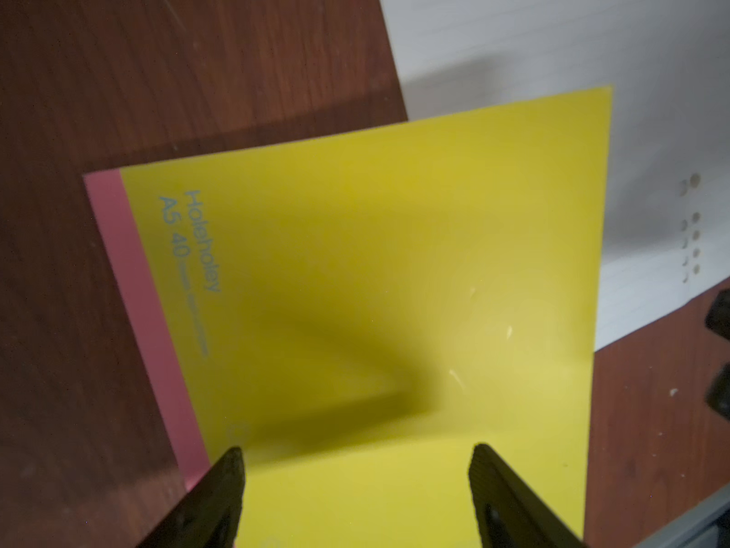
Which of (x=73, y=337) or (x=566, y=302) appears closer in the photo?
(x=73, y=337)

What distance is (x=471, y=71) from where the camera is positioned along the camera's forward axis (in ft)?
0.379

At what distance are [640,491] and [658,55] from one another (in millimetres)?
243

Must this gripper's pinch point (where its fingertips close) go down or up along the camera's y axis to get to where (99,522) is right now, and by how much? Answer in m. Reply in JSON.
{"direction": "down", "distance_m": 0.026}

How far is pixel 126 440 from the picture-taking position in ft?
0.328

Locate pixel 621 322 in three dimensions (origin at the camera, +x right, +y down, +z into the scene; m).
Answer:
(0.139, 0.025, 0.166)

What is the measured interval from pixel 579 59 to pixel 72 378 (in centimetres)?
21.6

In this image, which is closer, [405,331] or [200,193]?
[200,193]

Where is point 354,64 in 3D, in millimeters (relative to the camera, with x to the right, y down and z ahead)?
(-4, -67, 105)

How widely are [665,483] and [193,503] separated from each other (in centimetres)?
30.1

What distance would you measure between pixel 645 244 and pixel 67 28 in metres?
0.245

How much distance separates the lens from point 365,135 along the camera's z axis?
0.098 metres

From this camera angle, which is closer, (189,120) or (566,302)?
(189,120)

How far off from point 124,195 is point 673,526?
0.382 metres

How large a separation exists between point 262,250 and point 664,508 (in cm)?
32.0

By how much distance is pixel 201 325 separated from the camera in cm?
9.8

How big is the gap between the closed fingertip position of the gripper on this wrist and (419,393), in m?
0.033

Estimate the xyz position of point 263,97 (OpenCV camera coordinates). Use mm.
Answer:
(-33, -53, 99)

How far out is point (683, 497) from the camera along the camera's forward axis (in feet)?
0.733

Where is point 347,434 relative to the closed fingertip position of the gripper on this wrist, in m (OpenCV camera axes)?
(-0.006, 0.006, 0.022)

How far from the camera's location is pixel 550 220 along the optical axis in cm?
10.9

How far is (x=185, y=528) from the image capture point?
62 mm

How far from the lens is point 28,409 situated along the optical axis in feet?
0.297

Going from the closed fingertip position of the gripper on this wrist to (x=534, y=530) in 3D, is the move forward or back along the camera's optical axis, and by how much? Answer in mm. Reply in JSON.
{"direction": "back", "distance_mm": 33}

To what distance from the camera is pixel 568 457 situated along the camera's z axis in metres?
0.142
